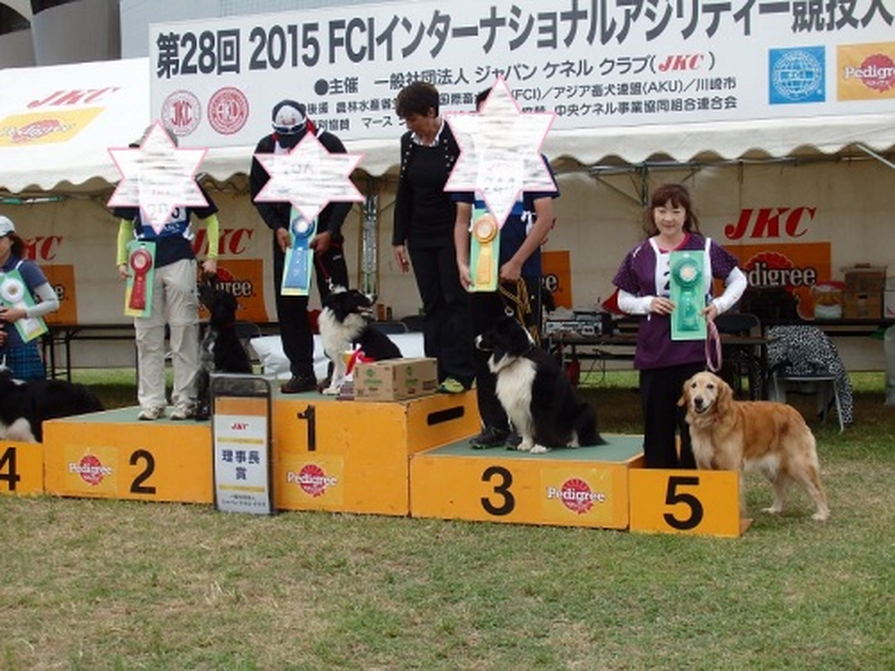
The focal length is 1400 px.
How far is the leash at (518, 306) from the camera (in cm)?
697.0
